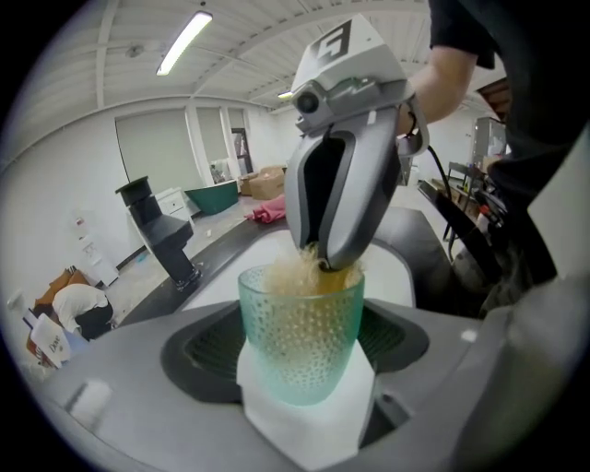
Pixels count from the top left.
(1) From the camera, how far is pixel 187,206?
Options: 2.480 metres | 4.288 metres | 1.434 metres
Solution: 2.480 metres
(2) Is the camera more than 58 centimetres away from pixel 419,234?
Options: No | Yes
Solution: No
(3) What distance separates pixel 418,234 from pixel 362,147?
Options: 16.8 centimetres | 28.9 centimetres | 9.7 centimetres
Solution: 28.9 centimetres
